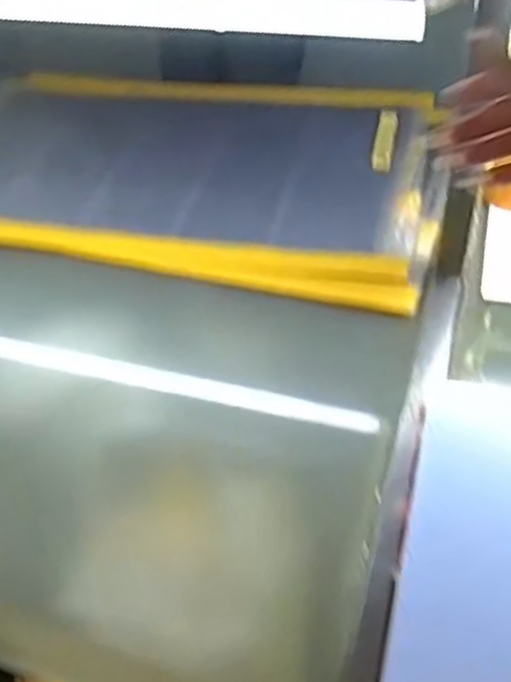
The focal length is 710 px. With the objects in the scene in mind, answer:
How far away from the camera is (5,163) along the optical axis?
943mm

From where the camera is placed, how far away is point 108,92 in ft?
3.316

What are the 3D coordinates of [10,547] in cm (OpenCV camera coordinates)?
(-21.7, 18.2, 61.2)

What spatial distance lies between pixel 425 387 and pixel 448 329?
0.224 feet

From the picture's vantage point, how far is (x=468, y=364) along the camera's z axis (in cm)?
68.3

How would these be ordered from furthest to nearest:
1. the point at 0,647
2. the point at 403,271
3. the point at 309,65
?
the point at 309,65
the point at 403,271
the point at 0,647

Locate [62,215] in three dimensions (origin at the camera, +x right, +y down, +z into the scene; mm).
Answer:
(-243, -157, 892)

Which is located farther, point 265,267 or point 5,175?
point 5,175

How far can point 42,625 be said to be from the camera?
21.49 inches

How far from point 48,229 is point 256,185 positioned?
0.257m

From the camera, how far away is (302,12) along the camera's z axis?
61.5 cm

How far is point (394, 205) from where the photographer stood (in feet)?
2.762

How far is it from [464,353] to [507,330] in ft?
0.173

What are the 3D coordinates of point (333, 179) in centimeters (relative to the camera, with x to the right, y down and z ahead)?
(9.5, -19.7, 88.7)

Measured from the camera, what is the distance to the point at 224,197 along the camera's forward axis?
2.863 feet

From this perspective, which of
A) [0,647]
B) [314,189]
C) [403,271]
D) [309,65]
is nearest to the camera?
[0,647]

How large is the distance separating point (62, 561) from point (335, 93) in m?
0.763

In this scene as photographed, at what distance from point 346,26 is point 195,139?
36.4 cm

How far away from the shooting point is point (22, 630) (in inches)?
21.28

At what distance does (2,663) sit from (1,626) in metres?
0.035

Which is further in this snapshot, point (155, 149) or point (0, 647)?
point (155, 149)

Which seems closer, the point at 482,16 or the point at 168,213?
the point at 482,16

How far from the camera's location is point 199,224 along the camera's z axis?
2.809 ft
